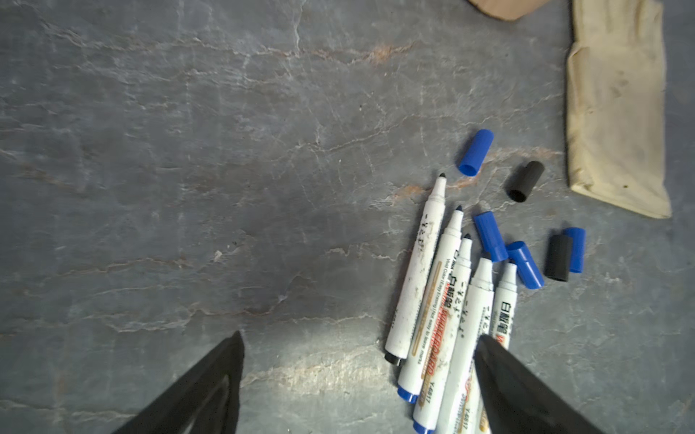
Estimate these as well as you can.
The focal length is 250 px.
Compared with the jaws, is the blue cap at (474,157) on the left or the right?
The answer is right.

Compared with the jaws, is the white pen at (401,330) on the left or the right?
The answer is right.

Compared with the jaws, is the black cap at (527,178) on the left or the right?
The answer is right.

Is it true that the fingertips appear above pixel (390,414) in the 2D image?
Yes.

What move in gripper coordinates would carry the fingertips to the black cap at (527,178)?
You'd move 142 mm to the right, 24 mm up and 123 mm forward.

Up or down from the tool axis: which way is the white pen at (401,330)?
To aim directly at the white pen at (401,330), the end effector must shift, in its own frame, down.

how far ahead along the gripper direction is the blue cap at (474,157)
118 mm or so.

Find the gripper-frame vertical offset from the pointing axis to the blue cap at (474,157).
The up/down move of the end effector in its own frame that lines it up with the blue cap at (474,157) is 41 mm up.

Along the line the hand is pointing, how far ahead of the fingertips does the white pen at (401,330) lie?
The white pen at (401,330) is 46 mm ahead.

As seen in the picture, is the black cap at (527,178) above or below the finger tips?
In the picture, the black cap at (527,178) is above the finger tips.

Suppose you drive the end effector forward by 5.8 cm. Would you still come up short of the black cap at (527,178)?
Yes

